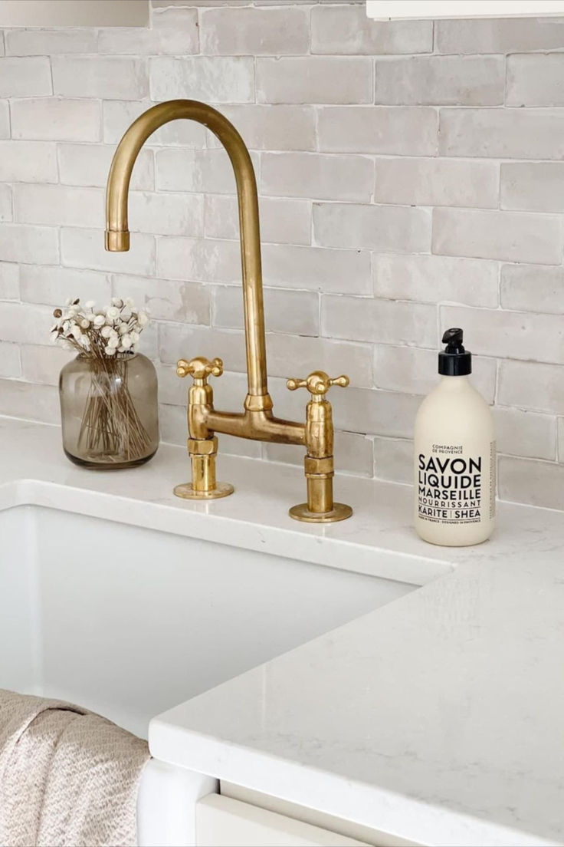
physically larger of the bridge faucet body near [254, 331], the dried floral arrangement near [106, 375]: bridge faucet body
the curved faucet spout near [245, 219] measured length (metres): 0.31
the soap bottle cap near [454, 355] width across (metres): 0.03
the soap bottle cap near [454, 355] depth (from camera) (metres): 1.71
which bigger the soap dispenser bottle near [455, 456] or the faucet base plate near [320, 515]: soap dispenser bottle
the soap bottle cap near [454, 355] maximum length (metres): 0.04
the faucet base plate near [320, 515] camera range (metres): 1.82
